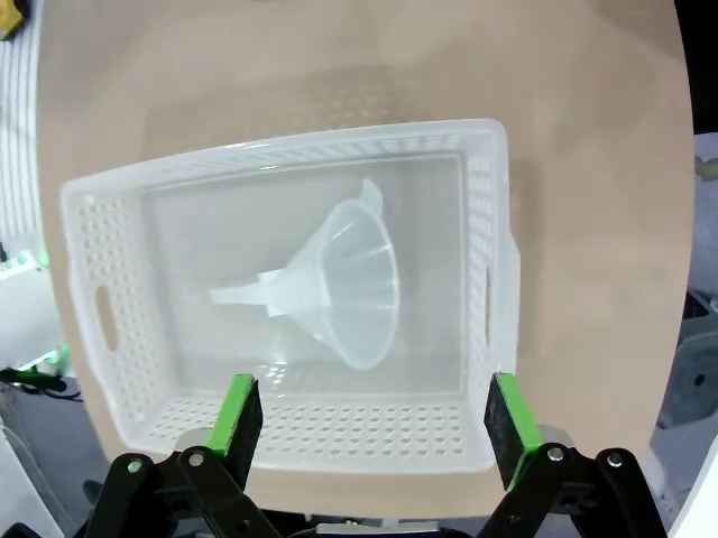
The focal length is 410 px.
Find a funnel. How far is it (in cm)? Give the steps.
Position in the image: (338, 288)
Opposite edges: (299, 250), (379, 361)
Apparent size = √((379 - 299)² + (361 - 250)²) = 137 px
True size ≈ 10.5 cm
Distance = focal length · true size / apparent size = 410 · 10.5 / 137 = 31.4 cm
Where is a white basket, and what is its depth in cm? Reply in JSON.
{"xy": [407, 415], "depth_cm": 29.8}
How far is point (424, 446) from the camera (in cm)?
26.4
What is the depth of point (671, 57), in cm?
22.1
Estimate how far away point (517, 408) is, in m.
0.113
